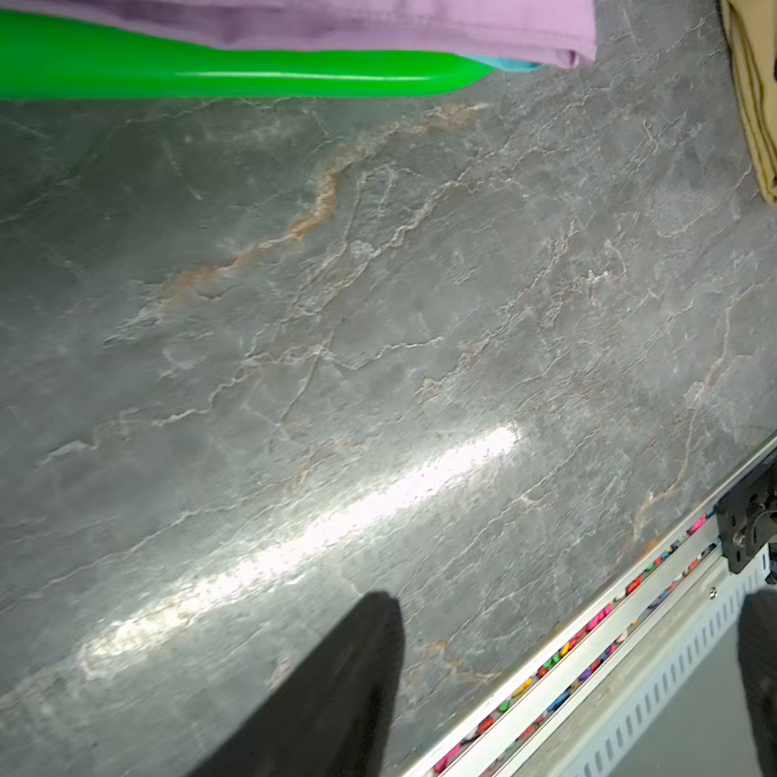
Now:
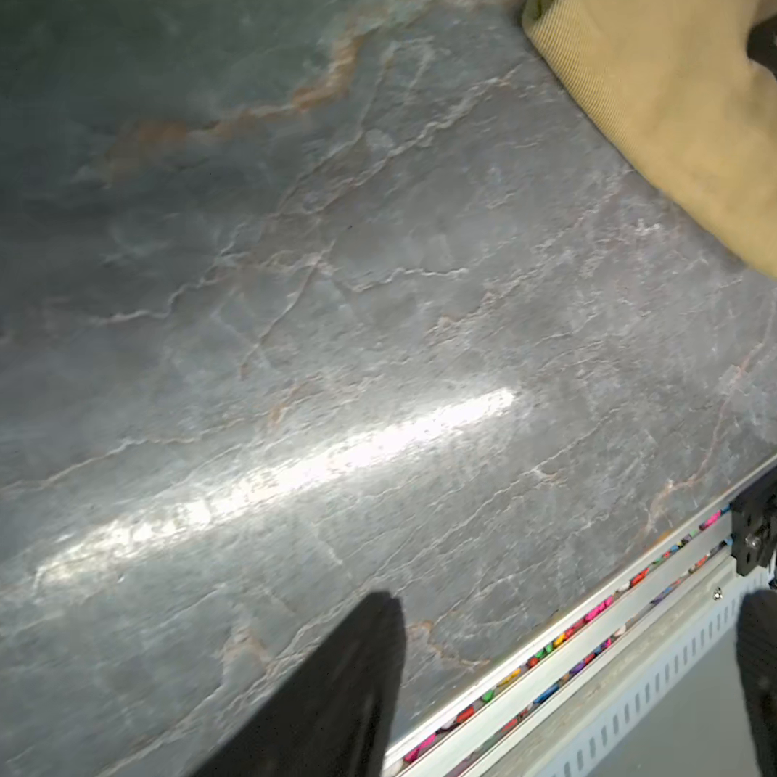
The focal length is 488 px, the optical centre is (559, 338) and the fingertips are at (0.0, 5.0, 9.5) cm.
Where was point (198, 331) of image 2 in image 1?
[233, 420]
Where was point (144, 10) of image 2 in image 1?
[178, 188]
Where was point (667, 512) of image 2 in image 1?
[651, 522]
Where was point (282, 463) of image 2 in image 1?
[307, 517]
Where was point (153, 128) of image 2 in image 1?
[189, 271]
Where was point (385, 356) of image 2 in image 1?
[382, 418]
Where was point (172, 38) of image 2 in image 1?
[199, 204]
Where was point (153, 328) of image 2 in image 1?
[199, 422]
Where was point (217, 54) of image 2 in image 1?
[232, 209]
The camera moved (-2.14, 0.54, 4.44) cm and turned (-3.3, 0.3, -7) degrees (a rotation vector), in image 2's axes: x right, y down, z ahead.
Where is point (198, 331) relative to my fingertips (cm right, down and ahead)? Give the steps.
Match in image 1: (233, 420)
Lens distortion: small
Corrected for the turn = (233, 420) rotated by (3.3, -0.3, 7) degrees = (225, 351)
Shift in x = 225 - 198 = 27 px
Pixels from centre = 225 - 559 = -334 px
Depth = (focal length · move right - pixels from centre · move ahead) / shift = (488 · (-2.14) - (-334) · 4.44) / 27 = (-1044.32 - (-1482.96)) / 27 = 438.64 / 27 = 16.2 cm
Right of the camera = (x - centre x) · depth / focal length = (198 - 559) · 16.2 / 488 = -12.0 cm
Down from the camera = (y - centre y) · depth / focal length = (331 - 338) · 16.2 / 488 = -0.2 cm
Offset = (right, down, depth) - fingertips = (-12.0, -0.2, 16.2) - (0.0, 5.0, 9.5) = (-12.0, -5.2, 6.7) cm
Would the fingertips close on that exact spot? no
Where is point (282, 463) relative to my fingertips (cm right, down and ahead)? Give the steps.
Match in image 1: (307, 517)
Lens distortion: small
Corrected for the turn = (307, 517) rotated by (3.3, -0.3, 7) degrees = (290, 455)
Shift in x = 290 - 282 = 8 px, too small to triangulate
Depth by eye ≈ 18.1 cm
Right of the camera ≈ -10.3 cm
Down from the camera ≈ 4.4 cm
Offset = (right, down, depth) - fingertips = (-10.3, 4.4, 18.1) - (0.0, 5.0, 9.5) = (-10.3, -0.6, 8.6) cm
Would the fingertips close on that exact spot? no
